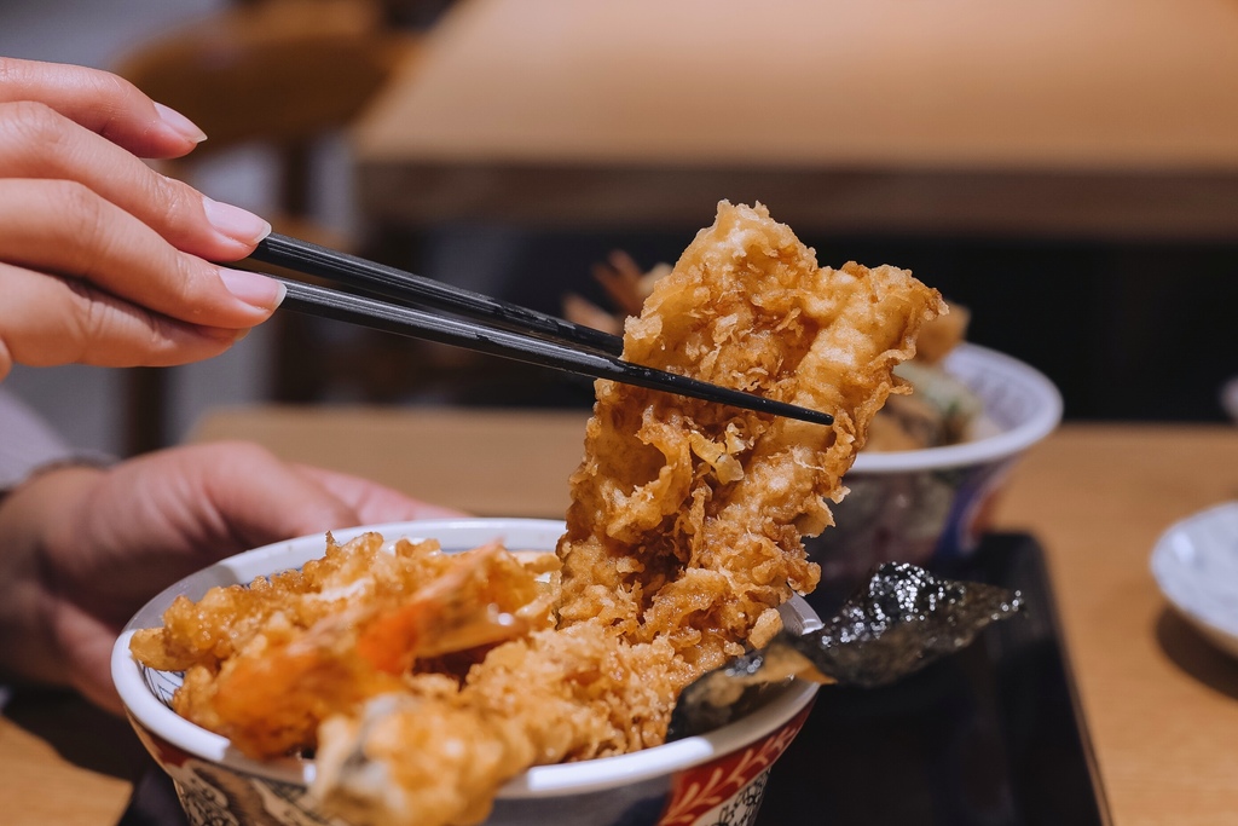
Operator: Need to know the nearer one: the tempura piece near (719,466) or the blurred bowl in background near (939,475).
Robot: the tempura piece
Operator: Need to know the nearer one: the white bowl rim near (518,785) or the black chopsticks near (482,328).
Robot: the white bowl rim
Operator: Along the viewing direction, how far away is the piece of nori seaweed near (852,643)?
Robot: 364mm
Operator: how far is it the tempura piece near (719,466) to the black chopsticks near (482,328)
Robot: 62mm
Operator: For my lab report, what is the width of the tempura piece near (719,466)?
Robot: 61mm
